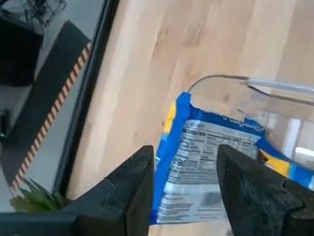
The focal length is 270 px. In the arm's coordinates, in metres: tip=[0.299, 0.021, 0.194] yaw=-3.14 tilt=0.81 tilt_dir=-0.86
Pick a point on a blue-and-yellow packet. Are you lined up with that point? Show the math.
Blue-and-yellow packet: pixel (197, 161)
Spot straight below the gripper: (285, 169)
Offset right in the image ≈ -0.048 m
Offset up in the image ≈ 0.006 m
Image right, in the arm's axes = (cos(yaw), sin(yaw)) = (cos(-3.14), sin(-3.14)) = (-1.000, -0.002)
Image up, in the arm's axes = (-sin(yaw), cos(yaw)) = (0.002, -1.000)
Move = offset right * image right + offset up * image up = -0.048 * (-1.000, -0.002) + 0.006 * (0.002, -1.000) = (0.048, -0.006) m
Target = tip + move = (0.299, 0.021) + (0.048, -0.006) = (0.347, 0.015) m
Length of the move = sqrt(0.048^2 + (-0.006)^2) = 0.048 m
Lined up (within 0.02 m)? 0.048 >= 0.02, so no
